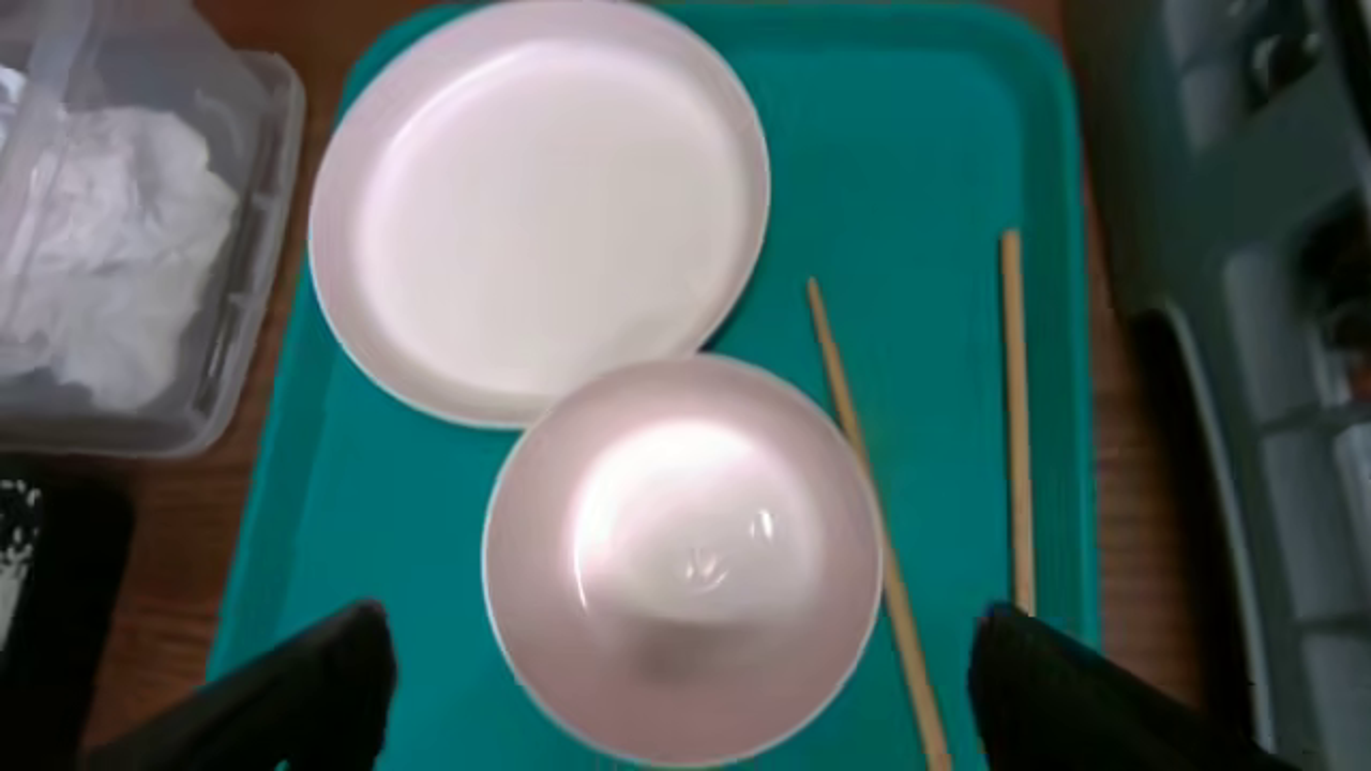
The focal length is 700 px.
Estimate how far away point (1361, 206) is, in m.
0.167
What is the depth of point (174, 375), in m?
0.280
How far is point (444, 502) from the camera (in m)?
0.269
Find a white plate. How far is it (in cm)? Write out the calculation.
Location: (545, 183)
Edge pixels: (319, 296), (753, 107)
Apparent span = √((753 − 319)² + (296 − 107)²) = 473 px
Actual span ≈ 18.5 cm
Distance = focal length × actual span / apparent span = 700 × 18.5 / 473 = 27.4 cm
